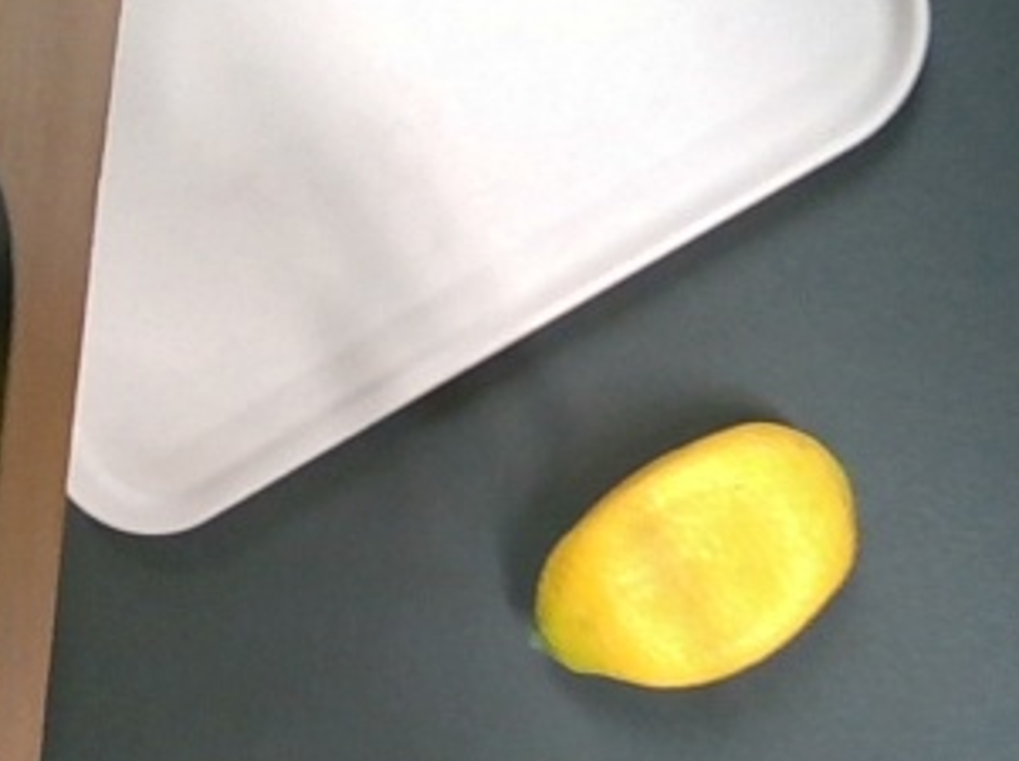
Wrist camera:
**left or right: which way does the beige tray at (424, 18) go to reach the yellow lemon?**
Right.

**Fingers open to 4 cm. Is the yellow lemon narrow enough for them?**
No.

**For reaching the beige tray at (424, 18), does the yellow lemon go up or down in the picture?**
Up.

